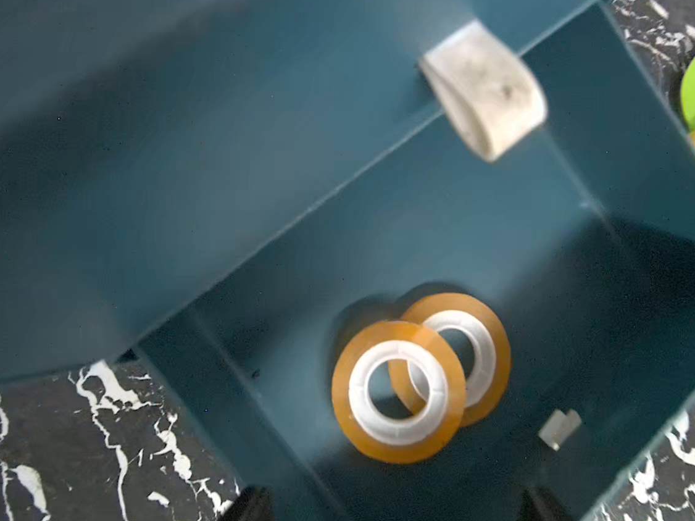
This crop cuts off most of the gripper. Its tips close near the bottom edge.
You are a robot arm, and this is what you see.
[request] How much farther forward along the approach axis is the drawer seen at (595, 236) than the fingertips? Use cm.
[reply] 14.8 cm
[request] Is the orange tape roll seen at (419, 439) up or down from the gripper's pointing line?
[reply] down
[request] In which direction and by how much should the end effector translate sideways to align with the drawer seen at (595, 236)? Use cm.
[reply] 10.6 cm to the right
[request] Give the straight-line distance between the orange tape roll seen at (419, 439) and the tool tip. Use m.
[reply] 0.104 m
